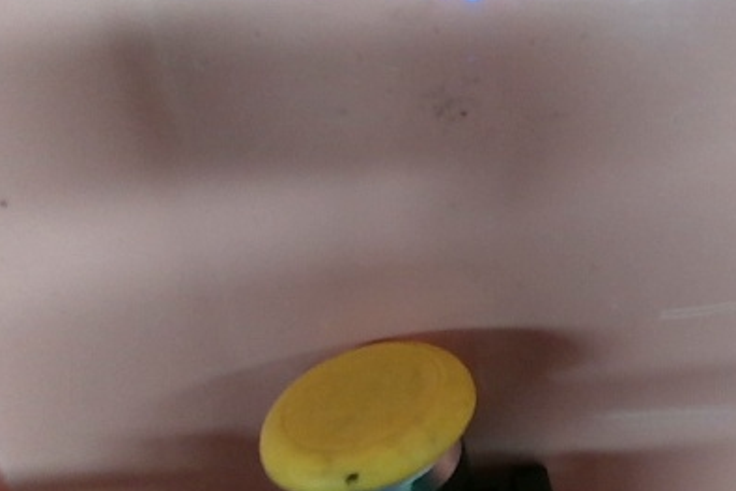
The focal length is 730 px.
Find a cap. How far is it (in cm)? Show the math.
Location: (368, 419)
Opposite edges: (260, 455), (473, 384)
Apparent span = sqrt((473 - 260)^2 + (455 - 384)^2) = 225 px
True span ≈ 3.9 cm
Depth = focal length * true span / apparent span = 730 * 3.9 / 225 = 12.7 cm
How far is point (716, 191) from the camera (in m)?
0.131
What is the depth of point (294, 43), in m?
0.126
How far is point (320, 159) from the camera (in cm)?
13.3
